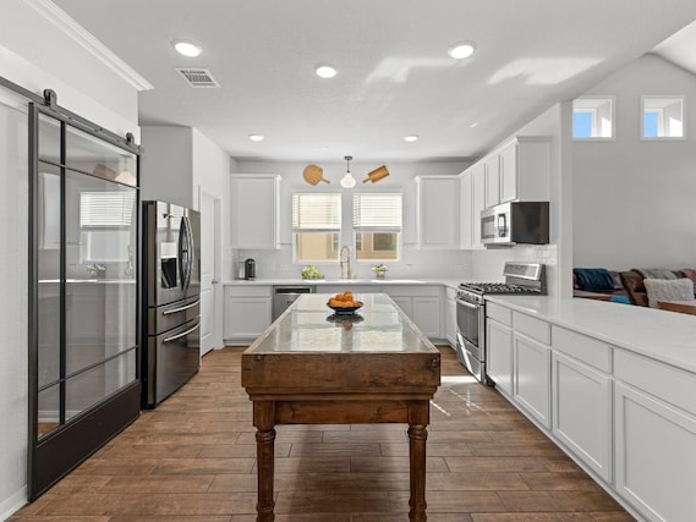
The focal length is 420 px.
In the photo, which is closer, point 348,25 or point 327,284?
point 348,25

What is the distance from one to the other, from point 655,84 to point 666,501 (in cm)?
695

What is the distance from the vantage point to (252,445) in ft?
9.34

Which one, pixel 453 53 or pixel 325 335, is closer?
pixel 325 335

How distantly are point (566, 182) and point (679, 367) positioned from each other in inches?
104

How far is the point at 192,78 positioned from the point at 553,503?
3.73 meters

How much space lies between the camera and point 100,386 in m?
2.88

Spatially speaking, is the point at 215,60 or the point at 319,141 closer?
the point at 215,60

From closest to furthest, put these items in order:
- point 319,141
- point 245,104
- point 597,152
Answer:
point 245,104, point 319,141, point 597,152

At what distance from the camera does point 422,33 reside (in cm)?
265

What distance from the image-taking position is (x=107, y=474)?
8.11 feet

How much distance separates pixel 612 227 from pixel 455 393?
4.23 meters

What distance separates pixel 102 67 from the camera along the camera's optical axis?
294 cm

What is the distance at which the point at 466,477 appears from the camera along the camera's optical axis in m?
2.41

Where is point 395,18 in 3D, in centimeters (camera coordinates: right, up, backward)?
(28, 142, -248)

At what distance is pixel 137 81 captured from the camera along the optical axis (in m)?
3.32

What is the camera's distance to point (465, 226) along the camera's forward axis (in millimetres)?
5786

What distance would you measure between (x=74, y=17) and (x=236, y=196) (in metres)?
3.62

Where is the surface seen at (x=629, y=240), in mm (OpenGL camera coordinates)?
(4242, 313, -6353)

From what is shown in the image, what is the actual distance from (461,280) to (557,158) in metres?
2.66

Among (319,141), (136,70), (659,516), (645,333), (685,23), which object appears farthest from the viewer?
(319,141)

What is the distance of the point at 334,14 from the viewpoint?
8.00 feet

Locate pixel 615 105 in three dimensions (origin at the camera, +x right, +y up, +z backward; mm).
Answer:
(4044, 2344, -6361)
